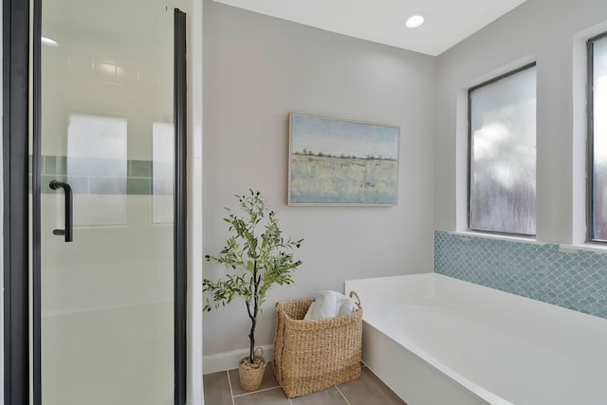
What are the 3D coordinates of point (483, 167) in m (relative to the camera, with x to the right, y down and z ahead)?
(1.50, -0.29, 2.35)

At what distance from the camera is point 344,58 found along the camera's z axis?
2277mm

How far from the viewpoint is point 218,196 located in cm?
193

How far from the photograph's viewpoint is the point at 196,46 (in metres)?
1.45

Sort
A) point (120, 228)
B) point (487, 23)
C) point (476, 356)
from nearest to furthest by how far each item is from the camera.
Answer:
point (120, 228) → point (476, 356) → point (487, 23)

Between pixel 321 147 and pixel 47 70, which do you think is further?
pixel 321 147

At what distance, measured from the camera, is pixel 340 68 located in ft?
7.43

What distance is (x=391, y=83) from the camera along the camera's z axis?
2.45 meters

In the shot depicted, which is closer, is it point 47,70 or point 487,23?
point 47,70

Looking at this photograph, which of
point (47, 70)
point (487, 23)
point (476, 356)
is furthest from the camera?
point (487, 23)

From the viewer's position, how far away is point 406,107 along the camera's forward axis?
252 cm

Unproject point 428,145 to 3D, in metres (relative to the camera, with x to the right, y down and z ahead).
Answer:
(1.16, -0.53, 2.61)

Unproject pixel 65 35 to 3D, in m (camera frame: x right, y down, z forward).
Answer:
(-0.90, -0.63, 1.06)

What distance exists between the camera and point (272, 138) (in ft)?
6.79

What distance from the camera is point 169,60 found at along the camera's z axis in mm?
1413

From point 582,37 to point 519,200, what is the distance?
1.05 m

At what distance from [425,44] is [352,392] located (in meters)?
2.72

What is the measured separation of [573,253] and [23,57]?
2714 millimetres

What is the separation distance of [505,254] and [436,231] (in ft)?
2.09

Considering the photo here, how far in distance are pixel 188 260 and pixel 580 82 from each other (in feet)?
8.20

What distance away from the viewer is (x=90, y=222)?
1177 mm

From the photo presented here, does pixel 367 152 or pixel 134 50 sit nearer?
pixel 134 50

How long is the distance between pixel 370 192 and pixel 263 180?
2.92 ft
